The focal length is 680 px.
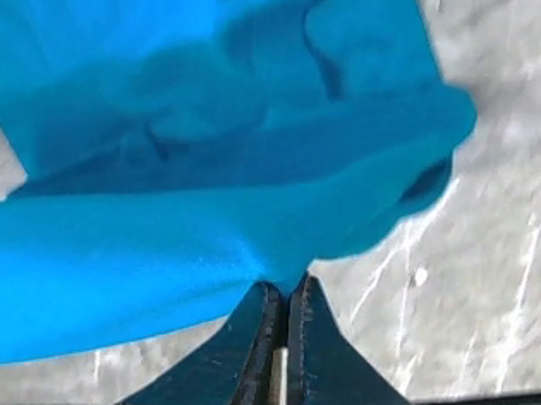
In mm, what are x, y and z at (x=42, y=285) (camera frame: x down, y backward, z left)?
(26, -217, 72)

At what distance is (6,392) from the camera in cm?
44.3

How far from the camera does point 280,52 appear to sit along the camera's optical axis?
27.6 centimetres

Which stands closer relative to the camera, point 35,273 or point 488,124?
point 35,273

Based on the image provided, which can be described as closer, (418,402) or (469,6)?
(469,6)

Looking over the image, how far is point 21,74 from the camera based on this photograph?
0.324 metres

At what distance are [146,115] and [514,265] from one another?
0.574 ft

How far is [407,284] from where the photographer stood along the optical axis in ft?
1.023

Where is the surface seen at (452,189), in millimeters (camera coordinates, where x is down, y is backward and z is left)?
(-5, -285, -78)

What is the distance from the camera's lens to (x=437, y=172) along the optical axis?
0.276m

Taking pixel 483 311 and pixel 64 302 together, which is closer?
pixel 64 302

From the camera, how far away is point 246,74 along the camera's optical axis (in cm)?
28.3

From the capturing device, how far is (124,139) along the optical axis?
1.027ft

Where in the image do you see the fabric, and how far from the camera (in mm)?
[127,57], 299 mm

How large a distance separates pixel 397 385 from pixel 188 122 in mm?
168

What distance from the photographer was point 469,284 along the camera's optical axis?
0.301m

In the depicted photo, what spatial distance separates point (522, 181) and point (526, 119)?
0.088 feet

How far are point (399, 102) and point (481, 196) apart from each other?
0.179 ft
